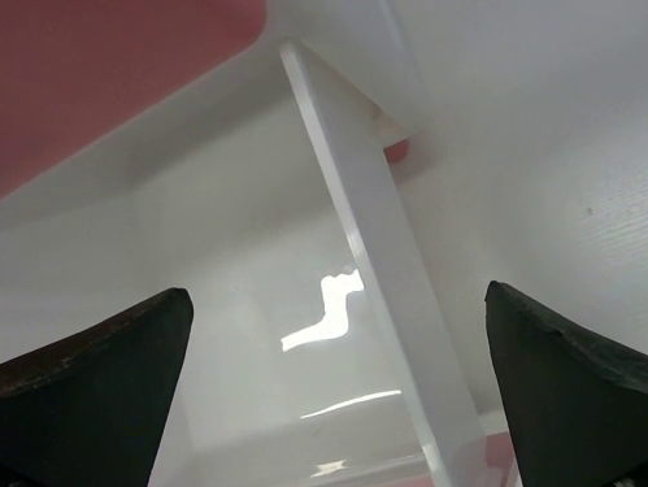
Q1. The surface at (151, 86) closer than 45 centimeters to the lens?
[a] No
[b] Yes
A1. b

Q2. How far does the surface at (365, 383) sit from the surface at (473, 357)?
[a] 28 centimeters
[b] 6 centimeters
[c] 10 centimeters
[d] 17 centimeters
A2. c

Q3. How far does the surface at (477, 255) sit from the surface at (256, 382)?
[a] 16 centimeters
[b] 11 centimeters
[c] 25 centimeters
A3. c

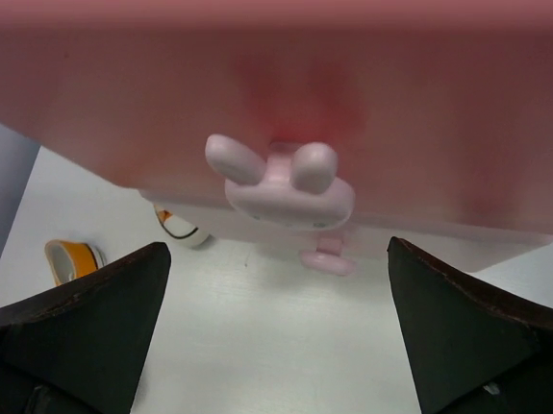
Q4. The surface at (89, 218) closer than 100 centimeters to the lens?
[a] No
[b] Yes
A4. b

Q5. How far does the surface at (162, 334) sit from the surface at (59, 186)?
[a] 32 centimeters
[b] 57 centimeters
A5. a

Q6. How far does the surface at (323, 1) sit from the surface at (89, 218)?
[a] 101 centimeters
[b] 164 centimeters
[c] 63 centimeters
[d] 265 centimeters
A6. c

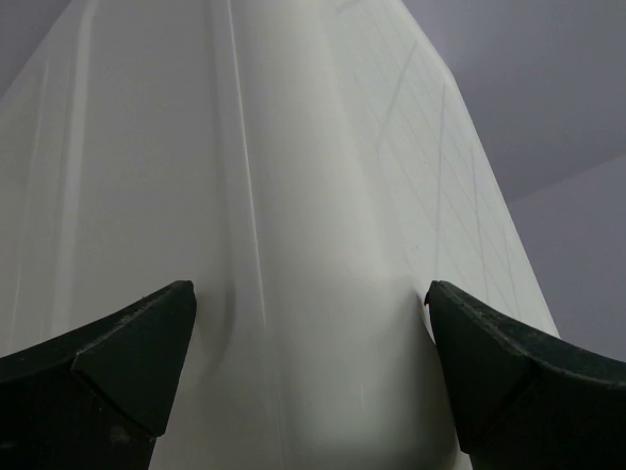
Q7. The surface at (457, 467) closer than 6 centimeters to the lens?
[a] No
[b] Yes
A7. a

Q8. How far does the surface at (524, 5) sit from the surface at (620, 104)?
[a] 11 centimeters
[b] 16 centimeters
[c] 24 centimeters
A8. c

Q9. How far does the surface at (457, 467) sit from the surface at (556, 106)?
[a] 62 centimeters
[b] 30 centimeters
[c] 14 centimeters
[d] 128 centimeters
A9. a

